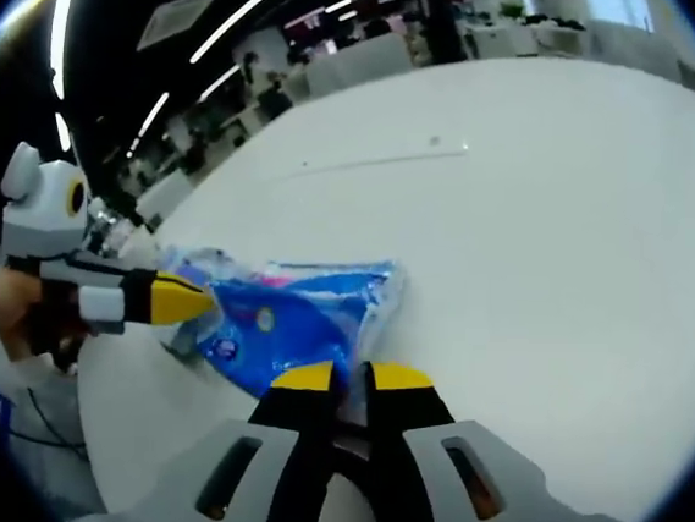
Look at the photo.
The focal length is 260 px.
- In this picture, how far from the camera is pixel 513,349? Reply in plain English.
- Pixel 513,349 sits 0.106m from the camera.
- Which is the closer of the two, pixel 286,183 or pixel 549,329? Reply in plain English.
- Of pixel 286,183 and pixel 549,329, the one in front from the camera's view is pixel 549,329.
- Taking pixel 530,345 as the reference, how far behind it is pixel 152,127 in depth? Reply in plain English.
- In this image, pixel 152,127 is behind pixel 530,345 by roughly 3.417m.
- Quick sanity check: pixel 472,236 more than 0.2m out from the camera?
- Nope.
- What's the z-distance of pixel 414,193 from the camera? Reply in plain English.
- From where the picture was taken, pixel 414,193 is about 0.218m away.
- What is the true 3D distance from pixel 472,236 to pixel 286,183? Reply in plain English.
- A string stretched from pixel 472,236 to pixel 286,183 would measure 0.277m.
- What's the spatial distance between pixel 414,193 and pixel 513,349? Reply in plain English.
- The distance from pixel 414,193 to pixel 513,349 is 0.155m.
